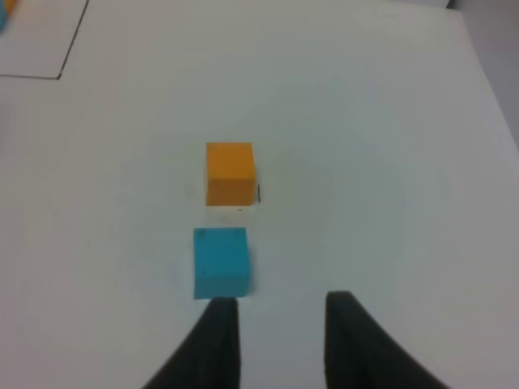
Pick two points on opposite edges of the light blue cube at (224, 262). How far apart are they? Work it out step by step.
Real size ≈ 4.2 cm
Edge pixels: (194, 263), (251, 262)
Size in the image = √((251 − 194)² + (263 − 262)²) = 57 px
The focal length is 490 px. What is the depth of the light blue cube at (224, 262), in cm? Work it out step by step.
Depth = focal length × real size ÷ size in the image = 490 × 4.2 ÷ 57 = 36.1 cm
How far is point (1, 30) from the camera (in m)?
0.558
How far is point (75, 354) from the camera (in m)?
0.344
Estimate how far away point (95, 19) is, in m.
0.589
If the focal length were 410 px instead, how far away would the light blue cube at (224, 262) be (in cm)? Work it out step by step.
Depth = focal length × real size ÷ size in the image = 410 × 4.2 ÷ 57 = 30.2 cm
